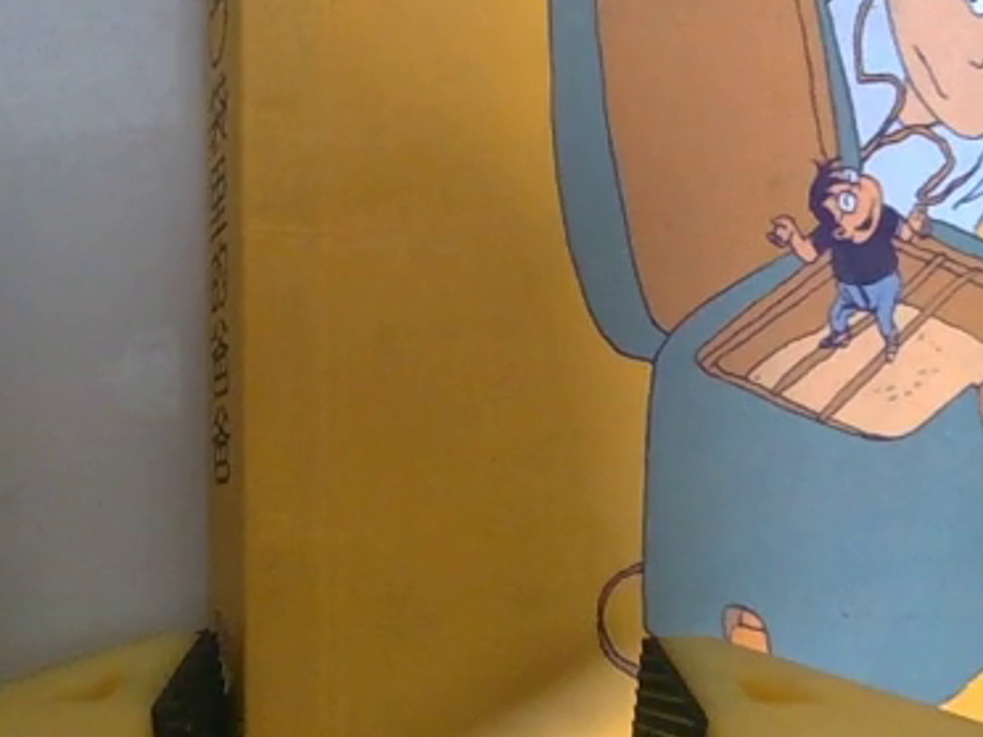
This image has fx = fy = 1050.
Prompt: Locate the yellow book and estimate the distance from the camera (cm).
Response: (x=418, y=352), 9 centimeters

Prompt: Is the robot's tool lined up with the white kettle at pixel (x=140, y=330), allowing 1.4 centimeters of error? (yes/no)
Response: White kettle not visible

